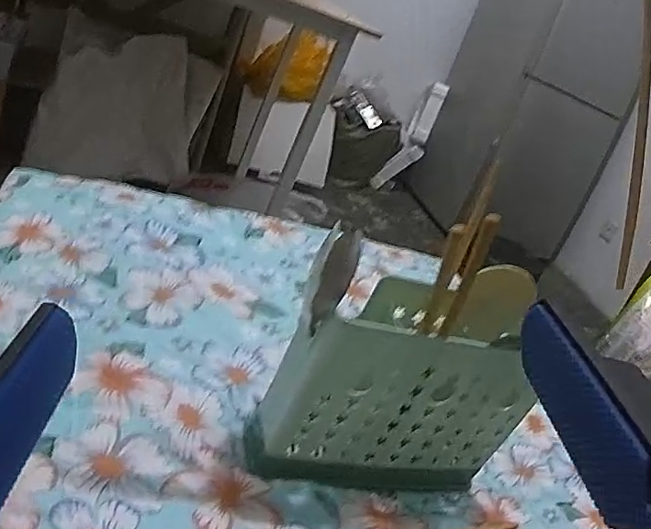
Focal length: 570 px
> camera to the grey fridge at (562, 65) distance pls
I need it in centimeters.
Close to 195.3 centimeters.
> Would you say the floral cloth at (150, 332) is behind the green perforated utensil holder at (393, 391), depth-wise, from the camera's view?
Yes.
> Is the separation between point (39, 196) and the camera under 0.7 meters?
Yes.
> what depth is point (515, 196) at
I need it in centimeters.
Close to 223.0 centimeters.
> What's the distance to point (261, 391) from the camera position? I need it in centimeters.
42.0 centimeters.
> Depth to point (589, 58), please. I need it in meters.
I'd estimate 1.959 meters.
